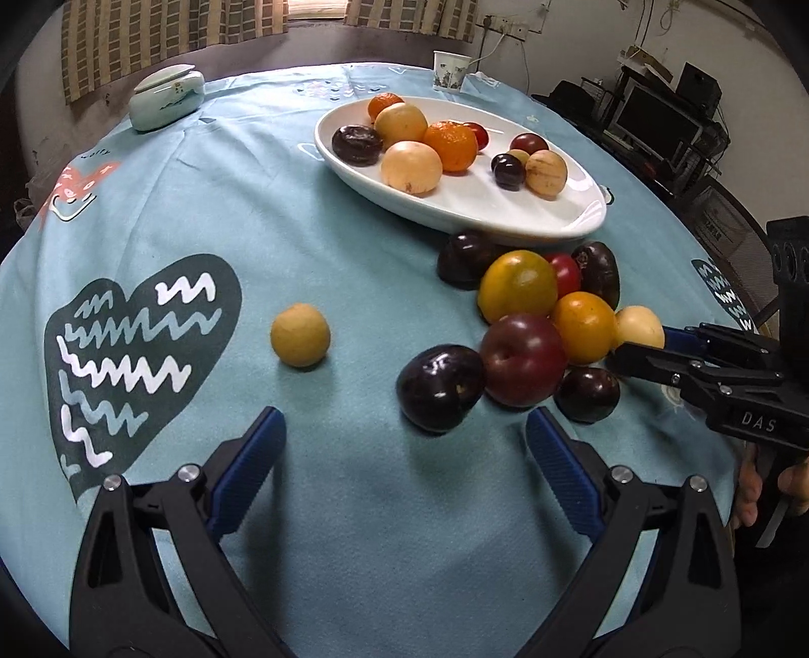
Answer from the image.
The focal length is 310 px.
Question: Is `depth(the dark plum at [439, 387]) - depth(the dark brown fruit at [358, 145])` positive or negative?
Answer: negative

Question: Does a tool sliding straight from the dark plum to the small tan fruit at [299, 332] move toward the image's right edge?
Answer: no

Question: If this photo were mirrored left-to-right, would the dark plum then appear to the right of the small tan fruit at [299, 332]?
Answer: no

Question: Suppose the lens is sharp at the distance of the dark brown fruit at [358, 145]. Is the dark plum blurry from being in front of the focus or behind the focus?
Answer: in front of the focus

